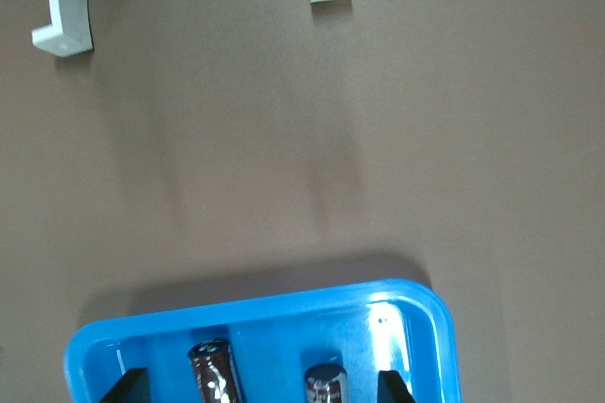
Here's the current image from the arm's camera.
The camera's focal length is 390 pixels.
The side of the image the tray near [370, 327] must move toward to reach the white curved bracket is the left.
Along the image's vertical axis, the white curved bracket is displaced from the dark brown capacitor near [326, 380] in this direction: up.
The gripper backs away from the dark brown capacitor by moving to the left.
